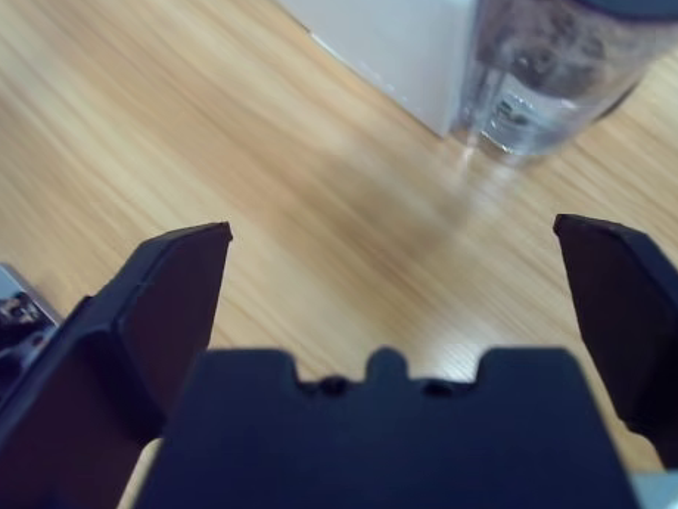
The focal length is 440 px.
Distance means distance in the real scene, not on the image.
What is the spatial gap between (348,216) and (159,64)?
0.605 feet

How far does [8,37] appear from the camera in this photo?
364 mm

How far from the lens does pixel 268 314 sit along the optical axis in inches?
12.12

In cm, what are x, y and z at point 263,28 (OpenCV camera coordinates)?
(-5.6, -16.7, 32.8)

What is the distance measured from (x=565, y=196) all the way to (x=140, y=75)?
0.32 metres

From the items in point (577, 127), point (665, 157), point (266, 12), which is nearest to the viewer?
point (577, 127)

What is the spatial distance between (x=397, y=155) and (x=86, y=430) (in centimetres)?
26.0

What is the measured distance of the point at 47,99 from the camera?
1.155 ft

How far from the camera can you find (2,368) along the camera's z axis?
1.017 ft

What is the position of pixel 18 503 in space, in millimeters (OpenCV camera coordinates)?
(-41, 32, 60)

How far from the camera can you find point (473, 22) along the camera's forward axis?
0.557 ft

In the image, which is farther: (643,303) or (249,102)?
(249,102)

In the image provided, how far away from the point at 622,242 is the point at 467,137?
8.32 inches

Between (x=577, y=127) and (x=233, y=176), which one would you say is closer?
(x=577, y=127)

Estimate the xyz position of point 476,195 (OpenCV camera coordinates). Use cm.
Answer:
(9.4, -4.0, 29.0)

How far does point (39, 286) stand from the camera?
33.8 cm

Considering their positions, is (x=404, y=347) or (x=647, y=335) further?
(x=404, y=347)

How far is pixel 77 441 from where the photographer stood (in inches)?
2.89

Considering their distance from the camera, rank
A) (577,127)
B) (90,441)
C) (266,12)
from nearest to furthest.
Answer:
(90,441) < (577,127) < (266,12)

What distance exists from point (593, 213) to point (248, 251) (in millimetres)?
237

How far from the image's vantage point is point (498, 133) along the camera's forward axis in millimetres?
249

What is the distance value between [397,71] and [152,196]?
19.5cm

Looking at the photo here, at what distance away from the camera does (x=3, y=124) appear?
35.7cm
